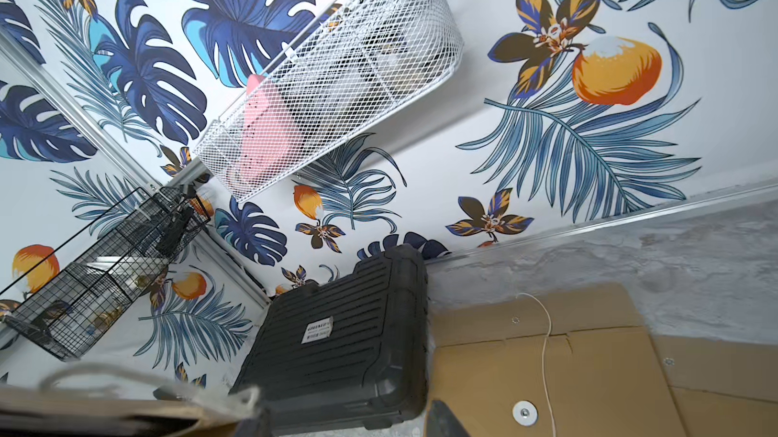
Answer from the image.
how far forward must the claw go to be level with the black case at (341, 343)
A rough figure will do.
roughly 31 centimetres
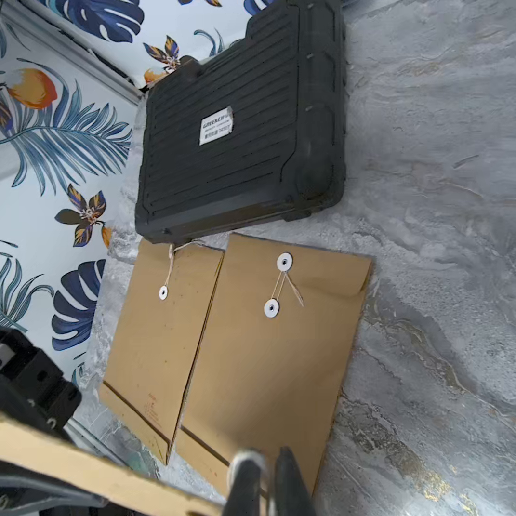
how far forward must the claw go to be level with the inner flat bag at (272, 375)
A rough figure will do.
roughly 28 centimetres
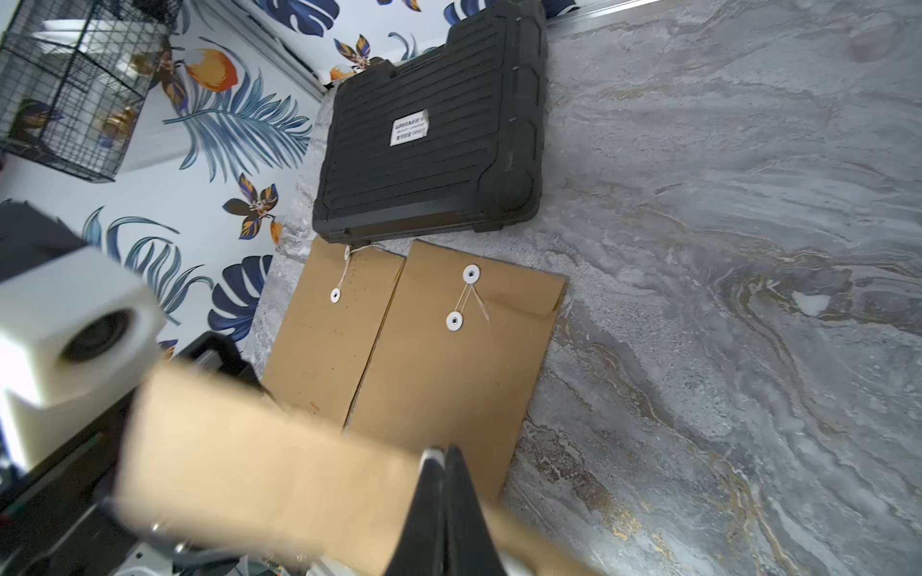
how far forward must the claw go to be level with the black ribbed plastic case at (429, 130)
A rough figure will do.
roughly 41 centimetres
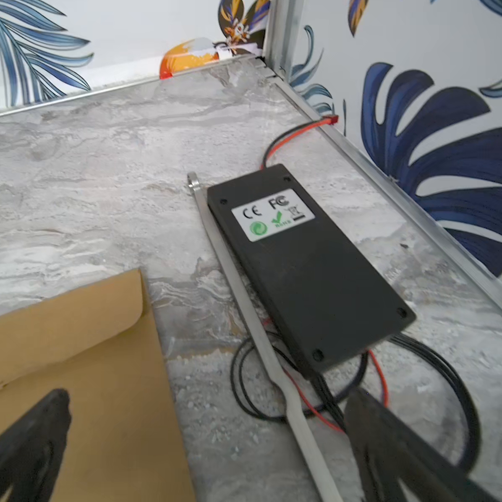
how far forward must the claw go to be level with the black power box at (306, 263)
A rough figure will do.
roughly 10 centimetres
